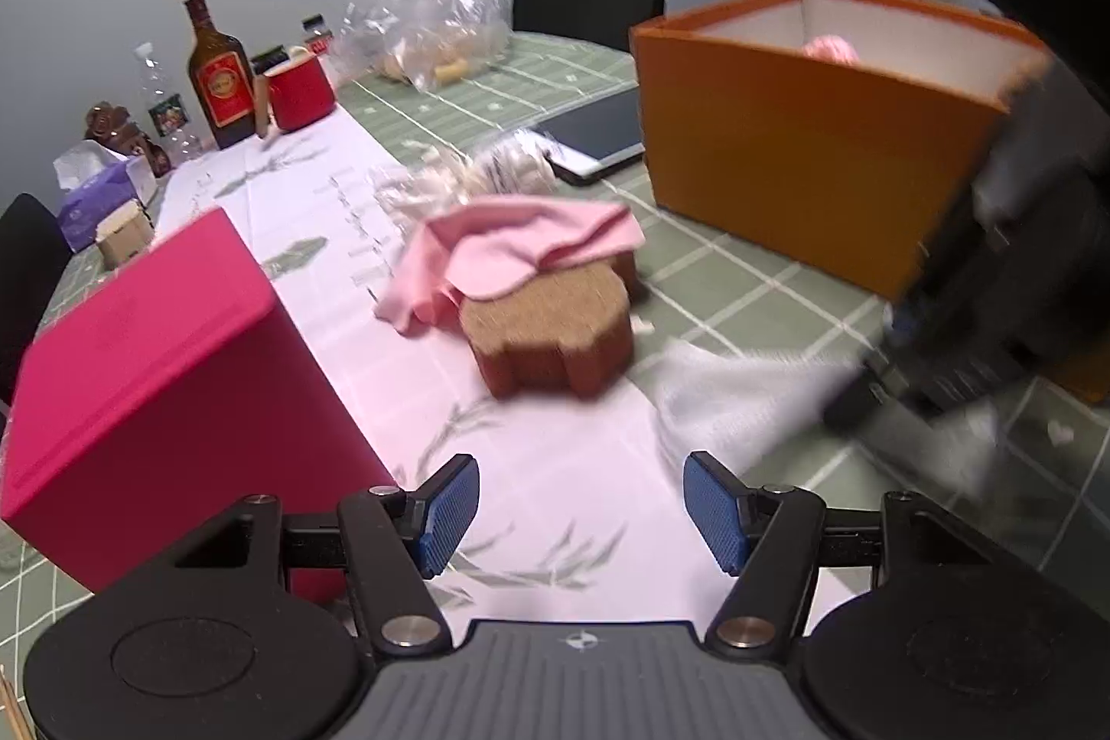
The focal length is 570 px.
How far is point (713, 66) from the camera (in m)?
0.27
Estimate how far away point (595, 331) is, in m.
0.24
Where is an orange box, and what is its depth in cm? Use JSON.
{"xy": [831, 164], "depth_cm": 24.7}
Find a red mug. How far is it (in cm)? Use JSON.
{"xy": [300, 92], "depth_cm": 66.4}
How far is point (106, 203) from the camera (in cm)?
59.2
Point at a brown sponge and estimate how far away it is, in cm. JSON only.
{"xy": [559, 334], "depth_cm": 24.1}
